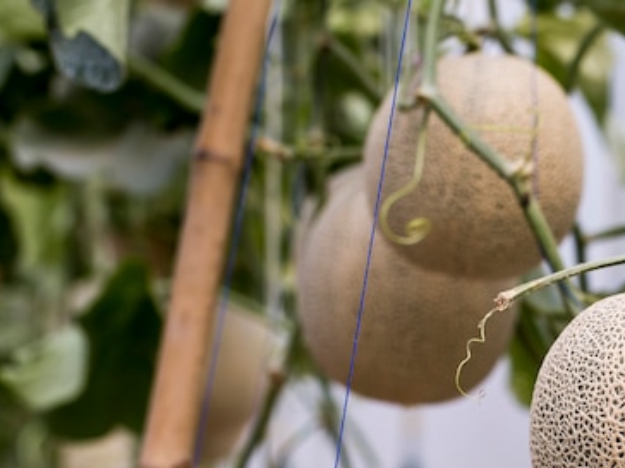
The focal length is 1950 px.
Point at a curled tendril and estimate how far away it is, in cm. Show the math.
Pixel: (406, 191)
Edge pixels: (399, 244), (426, 112)
Size in pixels = sqrt((426 - 399)^2 + (244 - 112)^2) = 135 px
Actual size ≈ 7.5 cm
Distance from the camera = focal length * actual size / size in pixels = 1950 * 7.5 / 135 = 108.3 cm
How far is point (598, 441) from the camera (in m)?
0.864
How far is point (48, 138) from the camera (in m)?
1.561
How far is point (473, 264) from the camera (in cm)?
108.9
